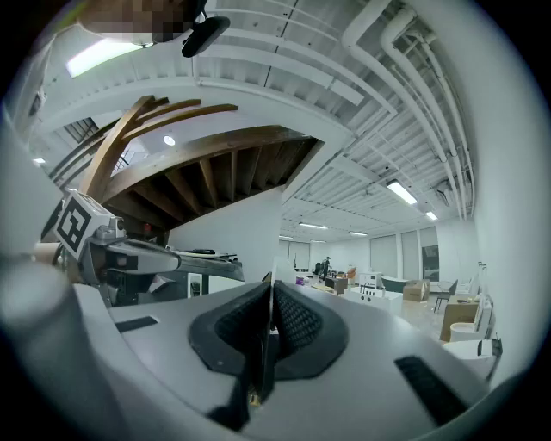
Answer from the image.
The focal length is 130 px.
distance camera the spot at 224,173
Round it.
It's roughly 1.3 m from the lens.
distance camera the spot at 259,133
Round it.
It's roughly 1.0 m from the lens.
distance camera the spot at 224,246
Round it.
It's roughly 1.9 m from the lens.
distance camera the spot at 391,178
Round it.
It's roughly 1.8 m from the lens.
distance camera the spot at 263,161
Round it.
It's roughly 1.5 m from the lens.
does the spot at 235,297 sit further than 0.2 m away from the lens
no
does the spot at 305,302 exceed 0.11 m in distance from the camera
no
